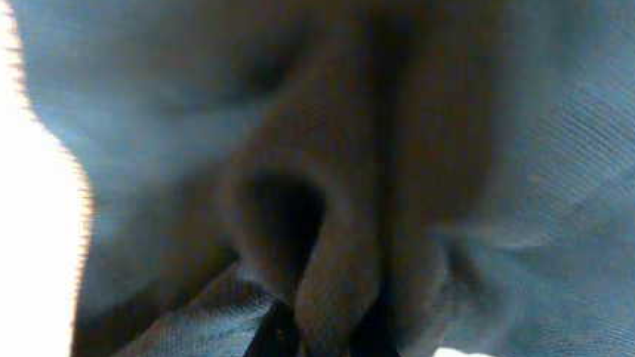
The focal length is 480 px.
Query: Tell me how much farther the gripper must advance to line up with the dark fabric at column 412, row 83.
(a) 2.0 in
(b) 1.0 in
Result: (b)
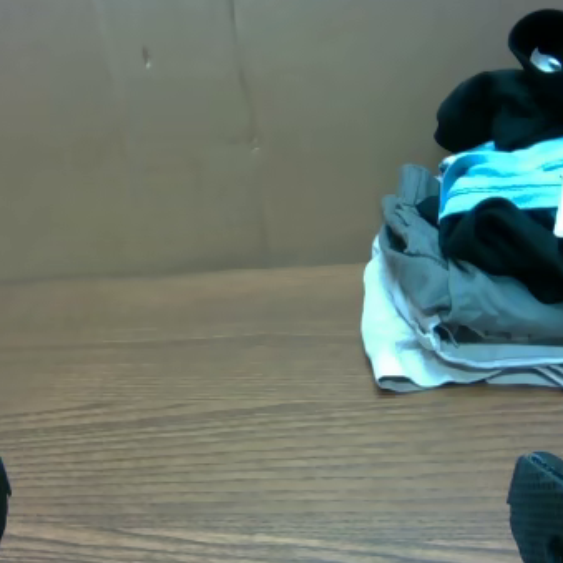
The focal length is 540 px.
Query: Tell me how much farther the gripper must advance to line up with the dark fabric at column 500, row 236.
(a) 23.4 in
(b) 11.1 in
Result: (b)
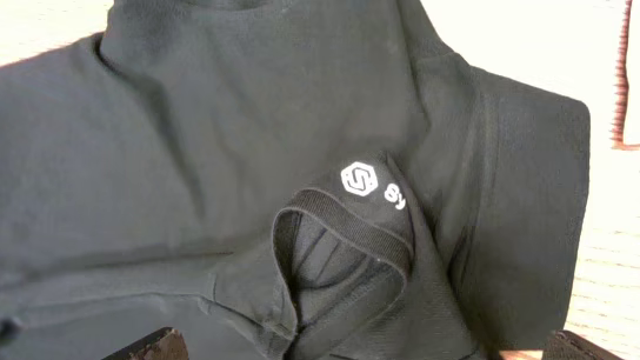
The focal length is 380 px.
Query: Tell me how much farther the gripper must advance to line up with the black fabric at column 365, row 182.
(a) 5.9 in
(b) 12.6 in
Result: (a)
